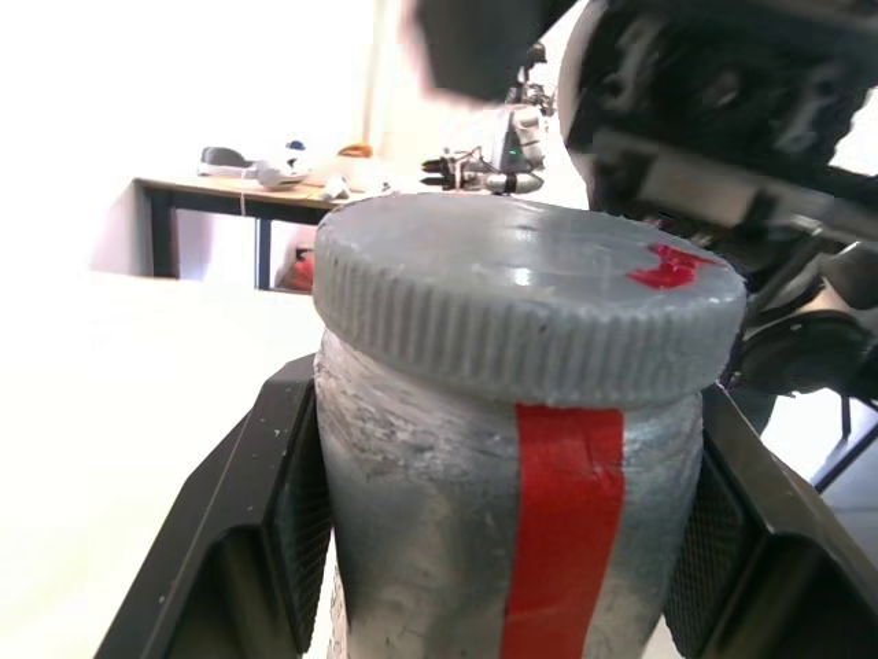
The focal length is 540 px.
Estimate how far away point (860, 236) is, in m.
0.105
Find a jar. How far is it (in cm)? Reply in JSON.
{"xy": [410, 551], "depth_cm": 6.1}
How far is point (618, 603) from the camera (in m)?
0.063
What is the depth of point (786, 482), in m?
0.063
